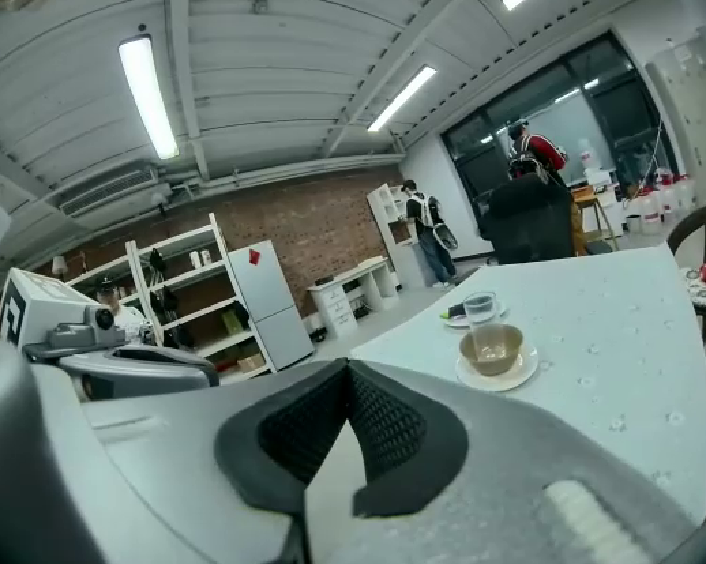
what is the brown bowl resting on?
The brown bowl is resting on a white plate.

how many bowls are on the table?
There is one bowl on the table.

Estimate the camera's range to the saucer at pixel <526, 371>. I need it in centimeters. Tell me briefly.
Close to 28 centimeters.

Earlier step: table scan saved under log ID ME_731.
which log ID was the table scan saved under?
The table scan was saved under log ID ME_731.

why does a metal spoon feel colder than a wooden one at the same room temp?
Metal conducts heat away from your hand faster than wood does.

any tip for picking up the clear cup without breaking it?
grip gently, keep it upright

